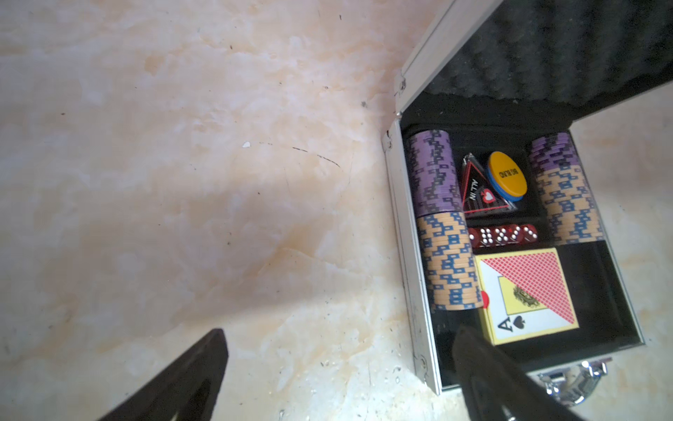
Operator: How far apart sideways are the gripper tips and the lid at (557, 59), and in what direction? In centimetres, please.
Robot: right: 16.1 cm
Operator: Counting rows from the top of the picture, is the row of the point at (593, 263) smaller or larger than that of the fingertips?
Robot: smaller
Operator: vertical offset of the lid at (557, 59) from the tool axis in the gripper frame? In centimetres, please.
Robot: up: 10.2 cm
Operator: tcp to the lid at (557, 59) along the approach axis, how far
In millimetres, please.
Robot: approx. 137 mm
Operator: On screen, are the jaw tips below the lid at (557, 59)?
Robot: yes
